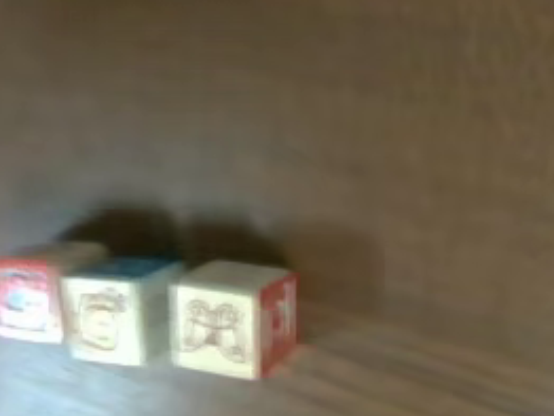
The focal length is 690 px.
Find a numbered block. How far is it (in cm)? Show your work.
Pixel: (231, 296)
Edge pixels: (171, 317), (295, 321)
Size in the image = sqrt((295 - 171)^2 + (321 - 317)^2) = 124 px
Real size: about 4.1 cm
Distance from the camera = focal length * real size / size in the image = 690 * 4.1 / 124 = 22.8 cm
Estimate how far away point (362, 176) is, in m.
0.226
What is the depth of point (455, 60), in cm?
20.8
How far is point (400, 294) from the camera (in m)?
0.231
